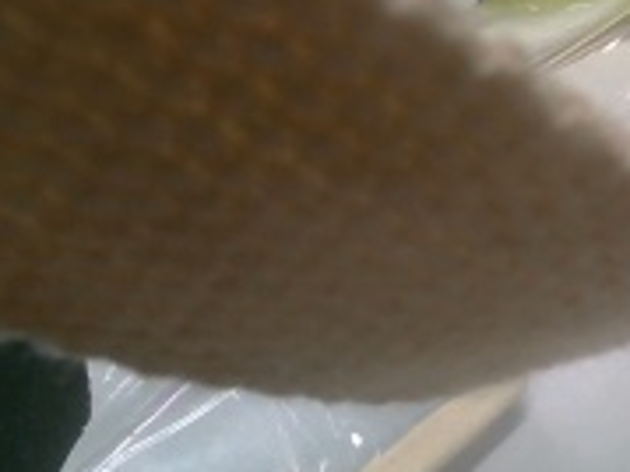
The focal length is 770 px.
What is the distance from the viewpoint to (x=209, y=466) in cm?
14.7

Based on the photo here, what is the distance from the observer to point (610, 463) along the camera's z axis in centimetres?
16.0

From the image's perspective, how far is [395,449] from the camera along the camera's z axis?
14.8cm

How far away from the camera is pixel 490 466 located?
0.514 feet

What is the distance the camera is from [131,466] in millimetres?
146

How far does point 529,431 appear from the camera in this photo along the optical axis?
0.163 m

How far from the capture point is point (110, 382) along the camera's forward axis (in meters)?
0.158

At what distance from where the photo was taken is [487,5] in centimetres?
28.6
